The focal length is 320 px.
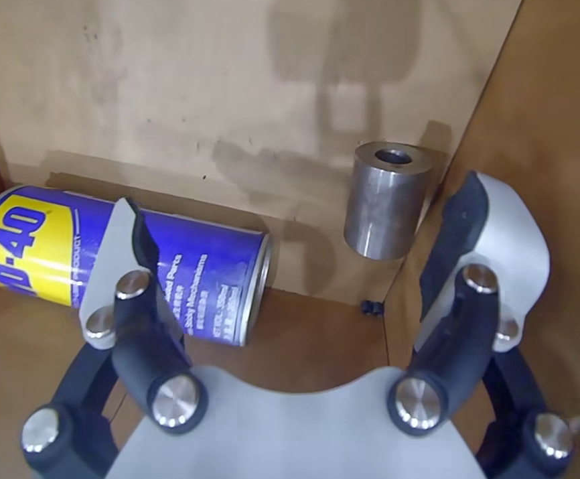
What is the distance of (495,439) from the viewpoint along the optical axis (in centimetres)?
7.8

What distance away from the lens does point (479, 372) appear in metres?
0.070

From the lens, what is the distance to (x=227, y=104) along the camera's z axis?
0.166m

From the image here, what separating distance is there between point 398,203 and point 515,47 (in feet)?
0.287

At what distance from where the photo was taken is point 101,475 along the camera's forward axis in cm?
6.9

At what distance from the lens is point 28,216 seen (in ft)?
0.574

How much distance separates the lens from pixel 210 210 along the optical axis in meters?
0.212

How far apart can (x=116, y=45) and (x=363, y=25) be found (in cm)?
12.7

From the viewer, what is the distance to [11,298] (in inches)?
8.09

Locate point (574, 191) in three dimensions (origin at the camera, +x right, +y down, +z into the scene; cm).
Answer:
(8.2, -1.3, 8.3)

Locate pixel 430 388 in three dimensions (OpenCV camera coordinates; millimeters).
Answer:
(26, 28, 62)

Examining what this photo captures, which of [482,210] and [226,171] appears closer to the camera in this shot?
[482,210]

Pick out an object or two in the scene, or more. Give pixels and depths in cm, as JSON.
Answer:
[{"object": "grey metal cylinder", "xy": [388, 199], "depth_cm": 14.8}]

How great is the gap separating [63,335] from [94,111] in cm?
12.9

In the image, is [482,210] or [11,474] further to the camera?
[11,474]

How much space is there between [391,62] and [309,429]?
0.148 metres

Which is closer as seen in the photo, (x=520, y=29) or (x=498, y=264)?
(x=498, y=264)

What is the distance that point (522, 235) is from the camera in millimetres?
78
